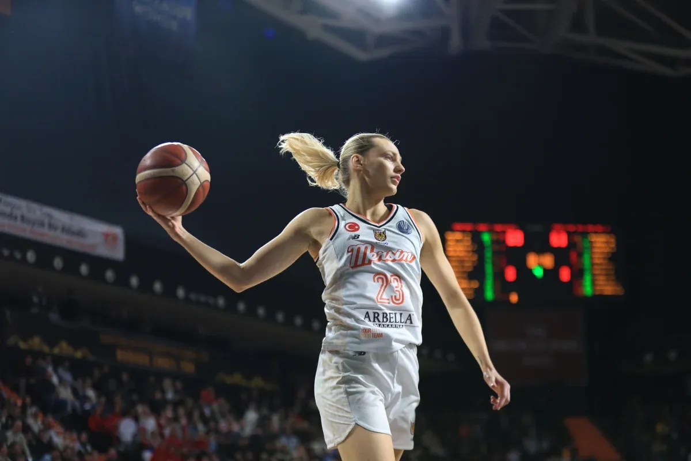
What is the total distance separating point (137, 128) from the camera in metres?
14.5

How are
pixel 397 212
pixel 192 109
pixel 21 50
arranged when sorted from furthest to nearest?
pixel 192 109 → pixel 21 50 → pixel 397 212

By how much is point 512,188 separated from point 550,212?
3.56 feet

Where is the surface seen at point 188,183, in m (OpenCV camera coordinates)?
(-0.71, -0.21, 3.84)

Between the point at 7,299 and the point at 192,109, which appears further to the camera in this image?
the point at 192,109

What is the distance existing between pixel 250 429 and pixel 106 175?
537 cm

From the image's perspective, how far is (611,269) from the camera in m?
15.6

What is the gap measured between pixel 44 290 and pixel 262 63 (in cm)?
700

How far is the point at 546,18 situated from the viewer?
55.7 ft

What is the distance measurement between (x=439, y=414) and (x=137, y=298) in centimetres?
1011

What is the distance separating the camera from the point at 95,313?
15242 mm

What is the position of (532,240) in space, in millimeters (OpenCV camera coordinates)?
(3416, 173, 15453)

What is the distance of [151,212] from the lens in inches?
149

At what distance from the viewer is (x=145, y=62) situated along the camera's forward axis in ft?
47.8

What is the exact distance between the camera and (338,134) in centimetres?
1934

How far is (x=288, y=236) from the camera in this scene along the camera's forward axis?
382cm

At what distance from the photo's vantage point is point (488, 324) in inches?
681

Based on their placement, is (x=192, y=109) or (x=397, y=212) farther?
(x=192, y=109)

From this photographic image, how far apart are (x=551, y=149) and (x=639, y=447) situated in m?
6.84

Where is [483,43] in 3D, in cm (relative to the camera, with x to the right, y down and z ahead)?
(283, -384, 1742)

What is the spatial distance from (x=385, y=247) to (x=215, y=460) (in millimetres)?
10118

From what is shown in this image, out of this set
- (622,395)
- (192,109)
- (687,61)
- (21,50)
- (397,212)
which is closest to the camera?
(397,212)

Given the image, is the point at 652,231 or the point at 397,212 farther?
the point at 652,231
